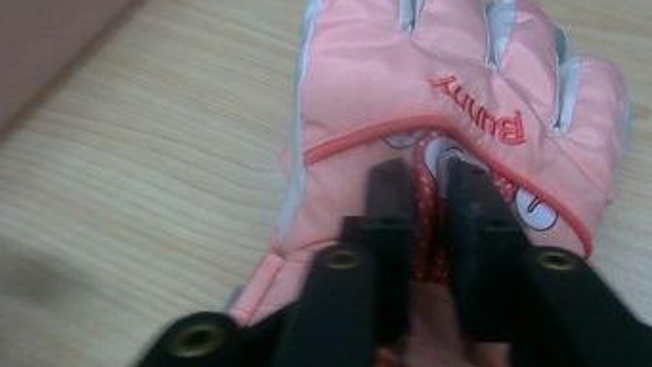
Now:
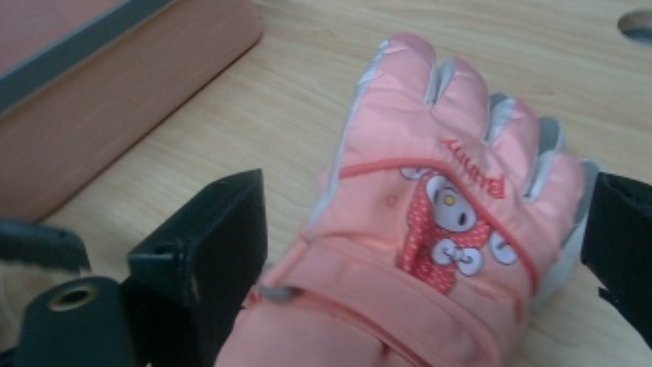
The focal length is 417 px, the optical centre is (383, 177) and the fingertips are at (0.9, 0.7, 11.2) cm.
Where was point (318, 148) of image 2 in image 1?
[270, 97]
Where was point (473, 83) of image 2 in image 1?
out of view
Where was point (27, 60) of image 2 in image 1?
out of view
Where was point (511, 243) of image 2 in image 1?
[545, 200]
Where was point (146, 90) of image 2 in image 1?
[22, 43]
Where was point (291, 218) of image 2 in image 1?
[248, 188]
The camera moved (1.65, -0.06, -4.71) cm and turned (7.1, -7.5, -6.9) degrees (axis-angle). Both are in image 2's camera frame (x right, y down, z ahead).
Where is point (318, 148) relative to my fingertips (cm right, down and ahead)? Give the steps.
Same point in image 1: (270, 97)
Lens distortion: small
Without the rotation = (270, 97) rotated by (-7.1, 7.5, 6.9) degrees = (335, 142)
Shift in x = 335 - 318 = 17 px
Pixels from centre = 335 - 383 = -48 px
Depth = (focal length * move right - pixels from centre * move ahead) / shift = (417 * 1.65 - (-48) * (-4.71)) / 17 = (688.05 - 226.08) / 17 = 461.97 / 17 = 27.2 cm
Right of the camera = (x - centre x) * depth / focal length = (318 - 383) * 27.2 / 417 = -4.2 cm
Down from the camera = (y - centre y) * depth / focal length = (148 - 177) * 27.2 / 417 = -1.9 cm
Offset = (right, down, depth) - fingertips = (-4.2, -1.9, 27.2) - (0.9, 0.7, 11.2) = (-5.1, -2.6, 16.0) cm
Would the fingertips close on that exact spot? no
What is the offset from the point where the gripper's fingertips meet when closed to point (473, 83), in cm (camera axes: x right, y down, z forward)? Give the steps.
Same point in image 1: out of view, so can't triangulate
Depth by eye ≈ 18.7 cm
Right of the camera = (x - centre x) * depth / focal length = (473 - 383) * 18.7 / 417 = 4.0 cm
Down from the camera = (y - centre y) * depth / focal length = (83 - 177) * 18.7 / 417 = -4.2 cm
Offset = (right, down, depth) - fingertips = (4.0, -4.2, 18.7) - (0.9, 0.7, 11.2) = (3.1, -4.9, 7.5) cm
Would the fingertips close on that exact spot? no
